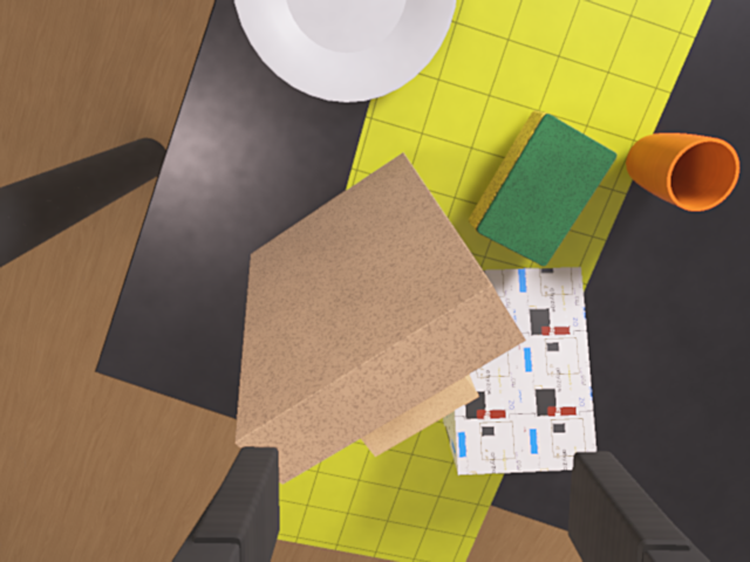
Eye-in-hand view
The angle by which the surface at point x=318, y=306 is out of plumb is 10°.
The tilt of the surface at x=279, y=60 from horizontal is 24°.
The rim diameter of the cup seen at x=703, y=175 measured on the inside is 52 mm.
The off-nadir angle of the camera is 20°.
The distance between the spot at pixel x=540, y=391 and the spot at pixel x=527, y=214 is 169 mm.
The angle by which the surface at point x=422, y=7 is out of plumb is 65°.
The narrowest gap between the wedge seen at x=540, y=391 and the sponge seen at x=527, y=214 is 15 mm.
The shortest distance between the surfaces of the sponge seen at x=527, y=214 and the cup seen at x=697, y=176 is 23 mm.
